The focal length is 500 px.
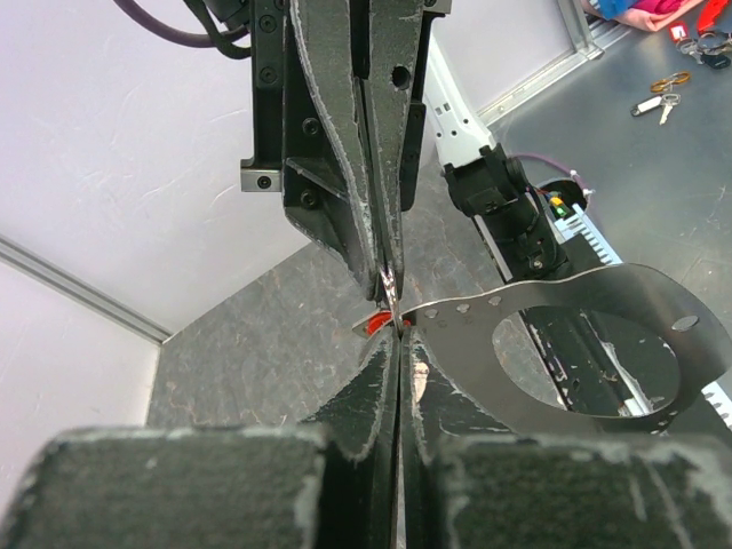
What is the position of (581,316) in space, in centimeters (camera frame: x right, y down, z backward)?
(24.2, 4.7, -53.5)

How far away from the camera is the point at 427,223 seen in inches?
31.18

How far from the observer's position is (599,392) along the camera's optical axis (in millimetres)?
479

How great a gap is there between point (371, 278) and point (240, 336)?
80.1 cm

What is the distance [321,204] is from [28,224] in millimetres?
899

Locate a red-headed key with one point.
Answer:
(376, 324)

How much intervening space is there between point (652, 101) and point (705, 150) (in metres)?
0.123

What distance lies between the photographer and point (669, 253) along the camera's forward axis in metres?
0.516

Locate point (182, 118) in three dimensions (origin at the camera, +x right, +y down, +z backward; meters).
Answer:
(-0.293, -0.251, -0.818)

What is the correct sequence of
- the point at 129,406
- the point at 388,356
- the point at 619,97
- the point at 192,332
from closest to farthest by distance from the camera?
the point at 388,356 < the point at 619,97 < the point at 129,406 < the point at 192,332

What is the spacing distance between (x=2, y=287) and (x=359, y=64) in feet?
3.106

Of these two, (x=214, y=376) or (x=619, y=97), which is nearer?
(x=619, y=97)

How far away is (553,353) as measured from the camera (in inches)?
21.07

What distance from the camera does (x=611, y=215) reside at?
0.590m

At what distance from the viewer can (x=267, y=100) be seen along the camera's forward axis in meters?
0.205

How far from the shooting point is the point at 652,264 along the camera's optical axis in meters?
0.521

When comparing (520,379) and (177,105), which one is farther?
(177,105)

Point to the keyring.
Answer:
[663, 85]

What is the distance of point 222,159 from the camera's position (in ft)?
2.861
